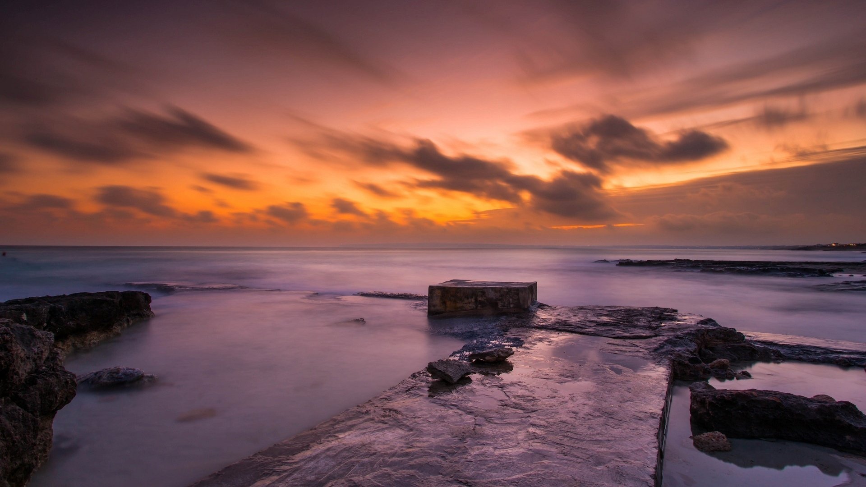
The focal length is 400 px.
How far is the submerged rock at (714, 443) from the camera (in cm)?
266.6
